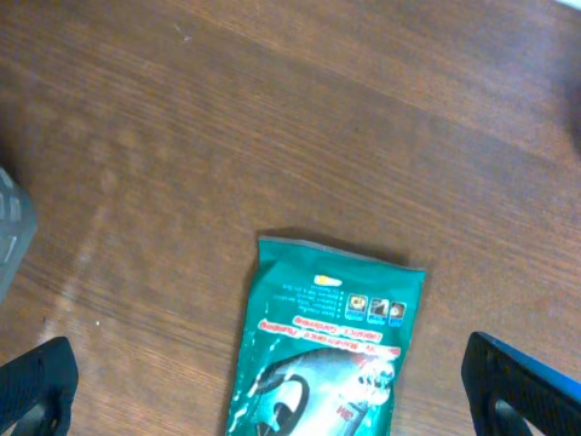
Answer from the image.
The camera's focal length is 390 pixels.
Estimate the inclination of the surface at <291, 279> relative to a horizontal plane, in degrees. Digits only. 11
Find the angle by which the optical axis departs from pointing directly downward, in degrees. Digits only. 8
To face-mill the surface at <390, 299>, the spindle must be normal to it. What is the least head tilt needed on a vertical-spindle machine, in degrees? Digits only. 9
